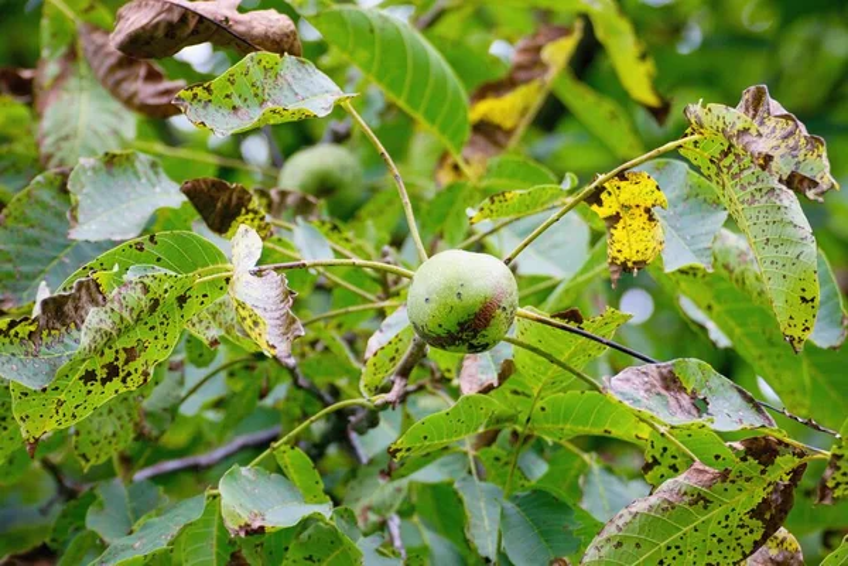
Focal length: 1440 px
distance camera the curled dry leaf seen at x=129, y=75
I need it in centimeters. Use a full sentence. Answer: The curled dry leaf seen at x=129, y=75 is at a depth of 78.7 centimeters.
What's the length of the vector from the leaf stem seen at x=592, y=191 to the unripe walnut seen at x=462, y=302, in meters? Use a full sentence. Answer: The Euclidean distance from the leaf stem seen at x=592, y=191 to the unripe walnut seen at x=462, y=302 measures 0.087 meters.
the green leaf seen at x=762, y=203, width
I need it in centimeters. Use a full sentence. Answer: The true width of the green leaf seen at x=762, y=203 is 4.3 centimeters.
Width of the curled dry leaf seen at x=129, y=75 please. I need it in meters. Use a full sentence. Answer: The curled dry leaf seen at x=129, y=75 is roughly 0.024 meters across.
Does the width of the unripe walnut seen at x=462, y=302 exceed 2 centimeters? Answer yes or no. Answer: Yes
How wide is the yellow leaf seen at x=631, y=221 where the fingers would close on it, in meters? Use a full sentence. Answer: To grasp the yellow leaf seen at x=631, y=221, the gripper must open about 0.028 meters.
